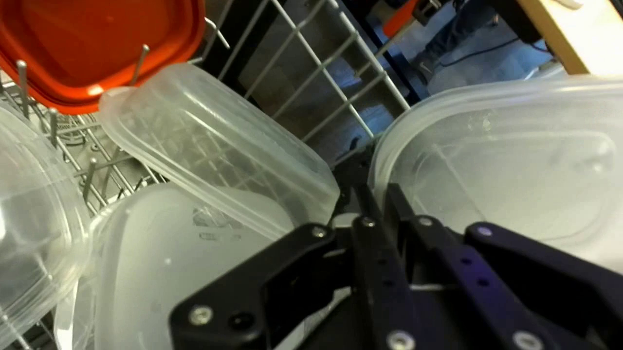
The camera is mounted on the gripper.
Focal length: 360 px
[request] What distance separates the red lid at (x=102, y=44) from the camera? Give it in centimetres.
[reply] It's 30.7 centimetres away.
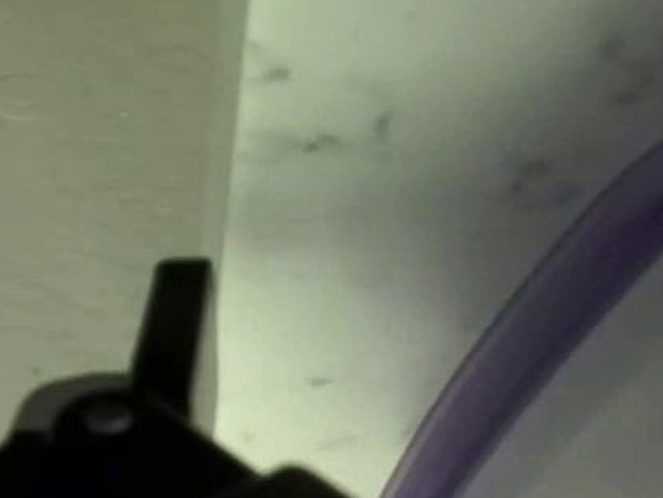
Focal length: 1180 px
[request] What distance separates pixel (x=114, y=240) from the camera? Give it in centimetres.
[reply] It's 37.6 centimetres away.
